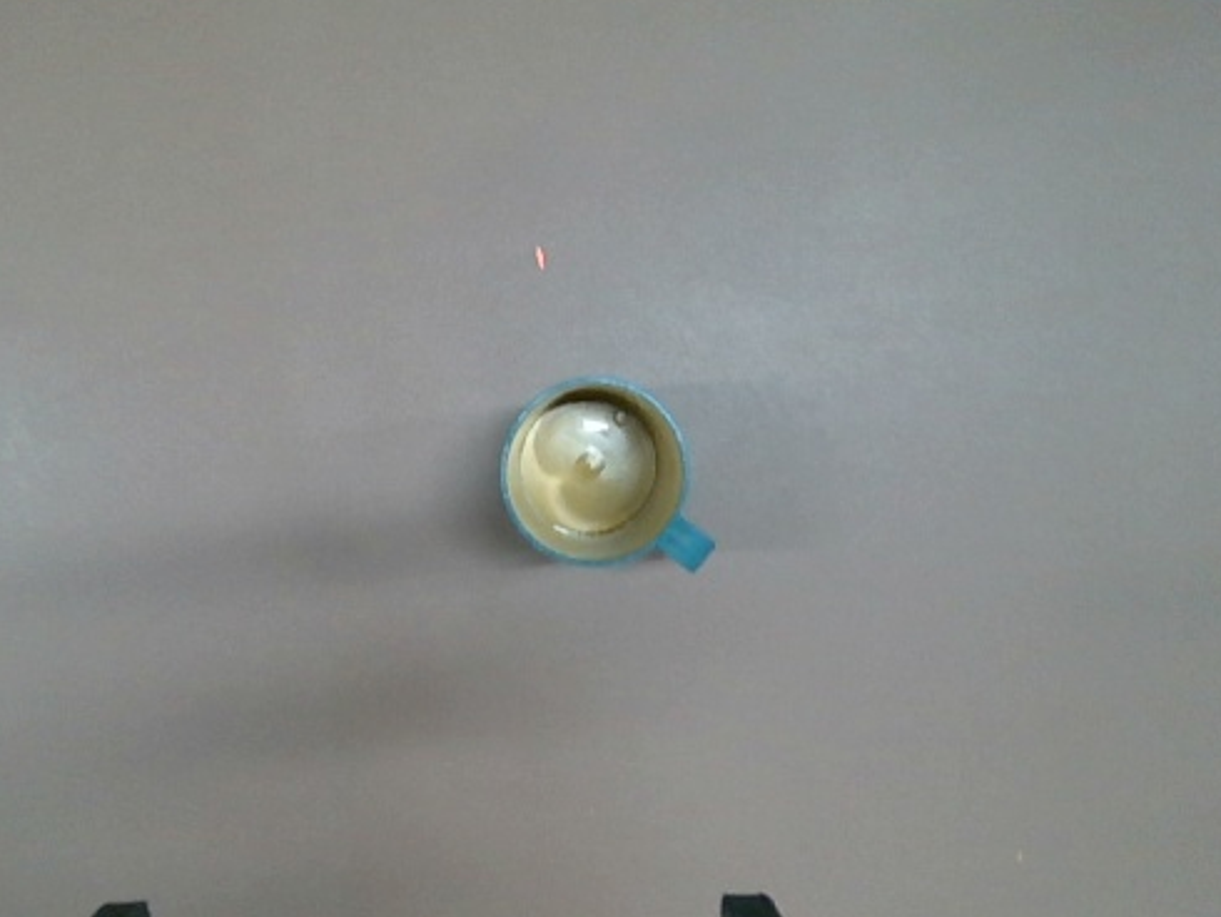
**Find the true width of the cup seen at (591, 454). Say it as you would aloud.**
ninety-two millimetres

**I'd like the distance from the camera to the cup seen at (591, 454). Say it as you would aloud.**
five hundred five millimetres

